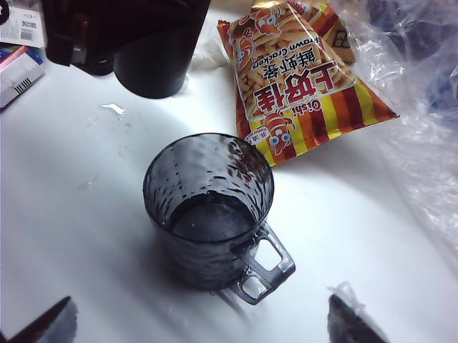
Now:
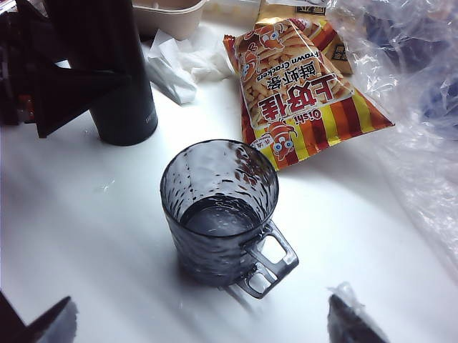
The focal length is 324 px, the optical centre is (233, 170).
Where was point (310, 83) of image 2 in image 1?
[309, 72]
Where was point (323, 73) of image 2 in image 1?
[323, 61]
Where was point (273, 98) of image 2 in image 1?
[270, 87]
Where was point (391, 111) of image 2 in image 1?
[395, 102]
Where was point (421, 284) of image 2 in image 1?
[426, 287]
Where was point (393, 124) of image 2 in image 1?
[397, 116]
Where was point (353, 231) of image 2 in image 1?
[354, 229]
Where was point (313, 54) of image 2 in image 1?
[312, 40]
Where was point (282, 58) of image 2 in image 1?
[279, 44]
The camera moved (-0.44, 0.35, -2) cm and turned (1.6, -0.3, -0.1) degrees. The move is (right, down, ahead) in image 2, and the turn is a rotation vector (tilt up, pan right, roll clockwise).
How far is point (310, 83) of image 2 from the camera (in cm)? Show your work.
Match in image 1: (309, 72)
Lens distortion: small
Corrected for the turn = (309, 72) rotated by (-1.6, 0.3, 0.1) degrees = (310, 82)
Disparity in y = 82 - 83 = -1 px, too small to triangulate
Depth by eye ≈ 32.1 cm
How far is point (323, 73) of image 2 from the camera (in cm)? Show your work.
Match in image 1: (323, 61)
Lens distortion: small
Corrected for the turn = (323, 61) rotated by (-1.6, 0.3, 0.1) degrees = (324, 71)
Disparity in y = 71 - 73 = -2 px, too small to triangulate
Depth by eye ≈ 32.1 cm
